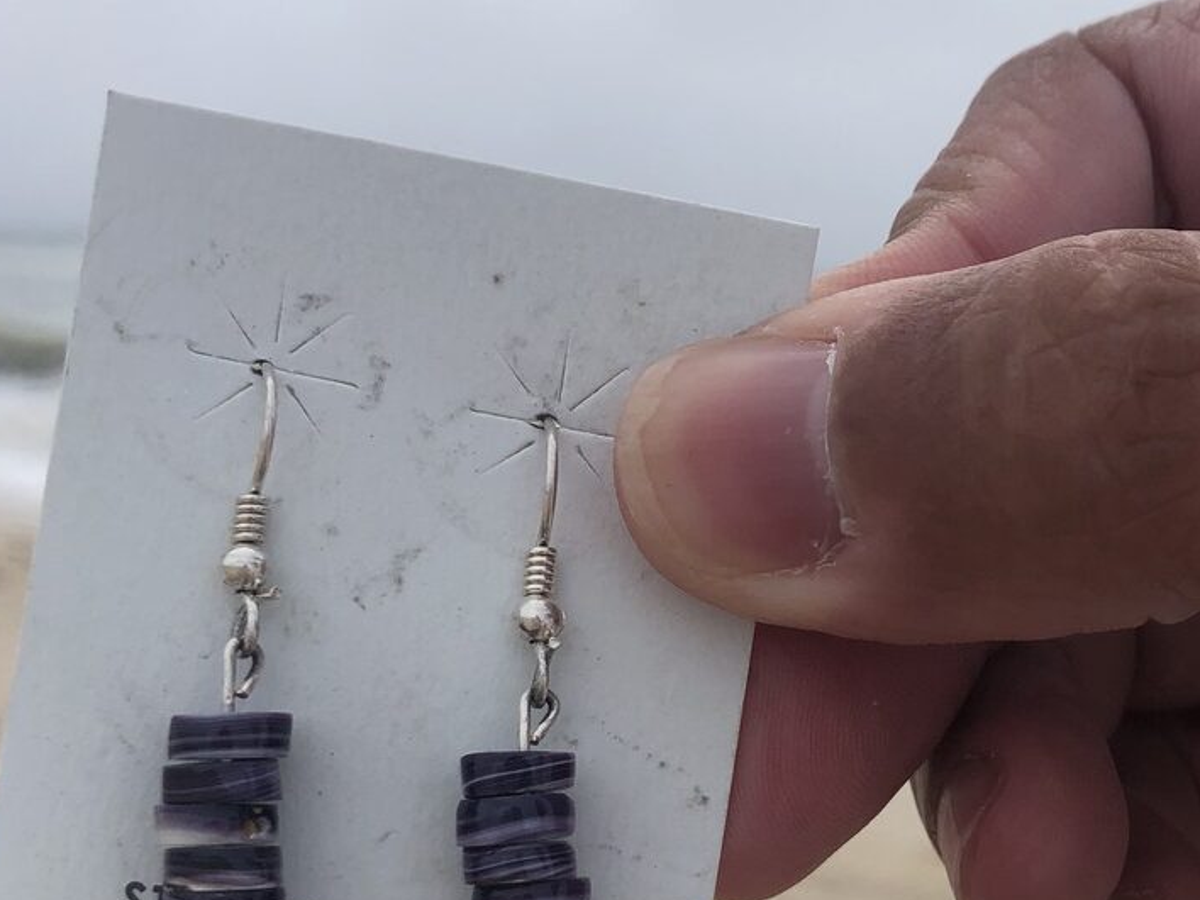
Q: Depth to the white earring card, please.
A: 14.8 centimeters
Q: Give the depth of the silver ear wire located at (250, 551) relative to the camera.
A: 14.4 centimeters
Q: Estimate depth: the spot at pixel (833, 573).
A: 15.1 centimeters
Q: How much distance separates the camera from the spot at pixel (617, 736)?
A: 15.0 centimeters
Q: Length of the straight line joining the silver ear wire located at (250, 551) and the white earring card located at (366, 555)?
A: 0.7 centimeters
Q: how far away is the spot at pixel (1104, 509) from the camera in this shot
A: 14.7 centimeters
